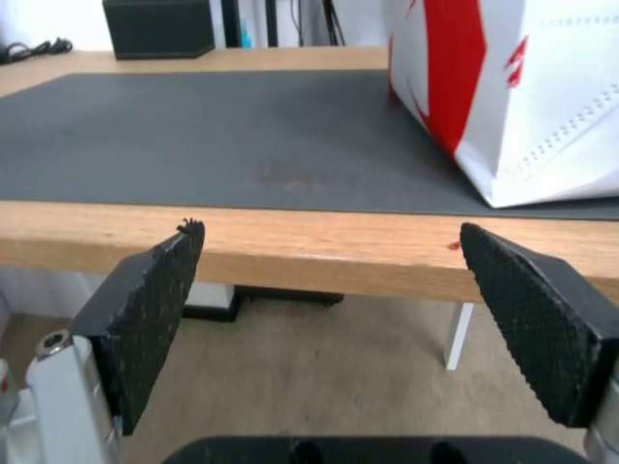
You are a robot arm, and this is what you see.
### Is a black tissue box visible? Yes or no?
yes

